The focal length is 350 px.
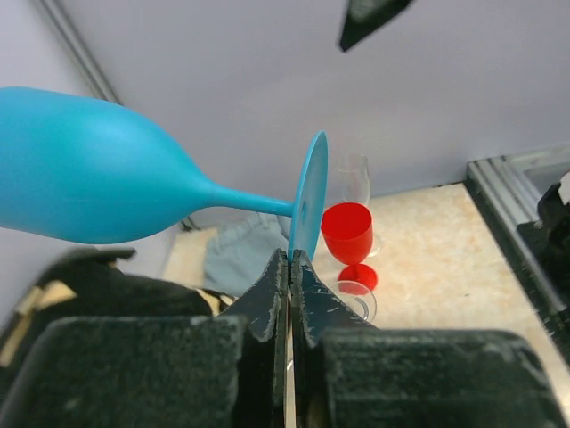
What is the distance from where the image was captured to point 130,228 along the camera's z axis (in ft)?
0.54

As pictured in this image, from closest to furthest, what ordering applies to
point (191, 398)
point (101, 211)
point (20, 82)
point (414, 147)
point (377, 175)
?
point (191, 398) → point (101, 211) → point (20, 82) → point (414, 147) → point (377, 175)

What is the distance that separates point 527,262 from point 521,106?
33.9cm

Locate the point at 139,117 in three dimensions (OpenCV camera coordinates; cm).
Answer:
(-7.4, -4.8, 17.0)

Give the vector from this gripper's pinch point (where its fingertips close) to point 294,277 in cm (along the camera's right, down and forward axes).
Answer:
(0.1, 0.1, -3.8)

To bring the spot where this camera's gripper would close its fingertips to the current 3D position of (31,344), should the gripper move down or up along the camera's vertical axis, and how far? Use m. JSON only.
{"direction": "down", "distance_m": 0.135}

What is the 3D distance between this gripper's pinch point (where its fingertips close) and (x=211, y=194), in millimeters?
49

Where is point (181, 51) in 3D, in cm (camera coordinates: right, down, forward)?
(-20.6, -31.0, 65.6)

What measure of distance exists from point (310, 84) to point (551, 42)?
447 mm

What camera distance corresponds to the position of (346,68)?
0.67m

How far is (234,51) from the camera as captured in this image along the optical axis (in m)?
0.66

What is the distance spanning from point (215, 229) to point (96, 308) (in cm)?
43.8

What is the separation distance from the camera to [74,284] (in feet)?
1.55

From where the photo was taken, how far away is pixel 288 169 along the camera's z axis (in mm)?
840

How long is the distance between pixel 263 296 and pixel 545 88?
33.10 inches

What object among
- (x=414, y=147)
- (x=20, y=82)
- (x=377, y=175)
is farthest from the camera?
(x=377, y=175)

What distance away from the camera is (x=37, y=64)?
572mm

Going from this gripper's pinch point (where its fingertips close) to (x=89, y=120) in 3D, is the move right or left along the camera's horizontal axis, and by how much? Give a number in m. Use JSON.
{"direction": "left", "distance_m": 0.090}

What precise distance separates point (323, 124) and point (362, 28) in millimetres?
408

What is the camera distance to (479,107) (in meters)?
0.72

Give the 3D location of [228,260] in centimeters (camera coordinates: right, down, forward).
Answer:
(-12.8, 9.7, 73.3)

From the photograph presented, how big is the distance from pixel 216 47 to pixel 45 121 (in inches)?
22.52

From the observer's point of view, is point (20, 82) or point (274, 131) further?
point (274, 131)

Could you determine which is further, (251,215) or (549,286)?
(251,215)

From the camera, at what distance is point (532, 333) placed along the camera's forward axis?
1.702ft

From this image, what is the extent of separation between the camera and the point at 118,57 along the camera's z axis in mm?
665
